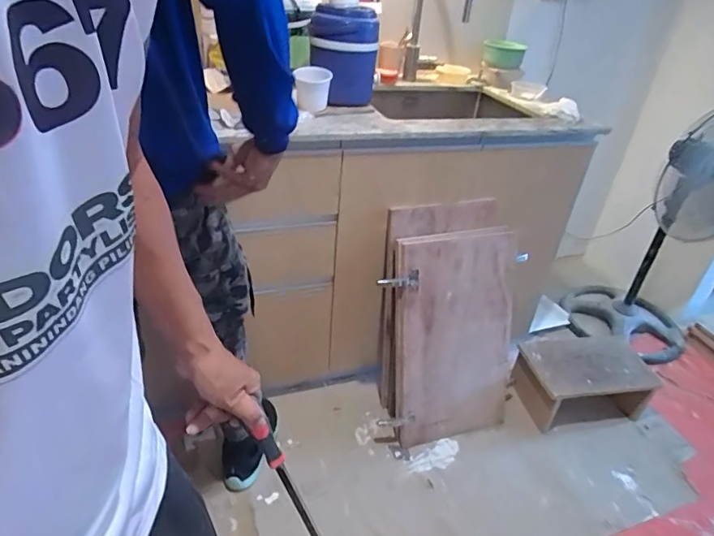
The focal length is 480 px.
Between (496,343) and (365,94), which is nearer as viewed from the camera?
(365,94)

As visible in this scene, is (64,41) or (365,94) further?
(365,94)

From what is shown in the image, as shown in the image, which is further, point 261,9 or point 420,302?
point 420,302

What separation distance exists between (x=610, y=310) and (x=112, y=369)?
6.174ft

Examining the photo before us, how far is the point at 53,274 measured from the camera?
0.233 m

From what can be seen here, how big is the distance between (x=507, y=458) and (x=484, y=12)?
4.617 ft

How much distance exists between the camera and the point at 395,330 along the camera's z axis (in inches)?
53.73

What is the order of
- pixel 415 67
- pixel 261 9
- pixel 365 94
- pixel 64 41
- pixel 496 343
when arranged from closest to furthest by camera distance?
pixel 64 41 → pixel 261 9 → pixel 365 94 → pixel 496 343 → pixel 415 67

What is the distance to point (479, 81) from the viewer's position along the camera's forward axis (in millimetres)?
1564

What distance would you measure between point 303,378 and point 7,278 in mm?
1408

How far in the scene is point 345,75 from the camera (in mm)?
1190

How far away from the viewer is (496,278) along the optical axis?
4.393ft

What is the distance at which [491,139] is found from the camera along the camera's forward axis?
1.140 metres

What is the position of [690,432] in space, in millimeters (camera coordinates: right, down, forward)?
(1032, 508, 1471)

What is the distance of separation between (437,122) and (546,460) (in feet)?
3.260

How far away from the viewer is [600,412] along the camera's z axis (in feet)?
4.917

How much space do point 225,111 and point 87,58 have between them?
86.4 cm

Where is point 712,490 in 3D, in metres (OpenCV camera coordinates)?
(0.944, 0.591, 1.263)

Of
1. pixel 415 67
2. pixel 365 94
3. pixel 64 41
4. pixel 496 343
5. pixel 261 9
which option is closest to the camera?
pixel 64 41

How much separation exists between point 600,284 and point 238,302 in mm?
1551

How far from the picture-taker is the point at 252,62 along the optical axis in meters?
0.598

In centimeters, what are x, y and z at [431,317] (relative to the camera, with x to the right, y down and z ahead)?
(20.5, 13.6, 131.5)

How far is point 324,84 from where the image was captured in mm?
1184
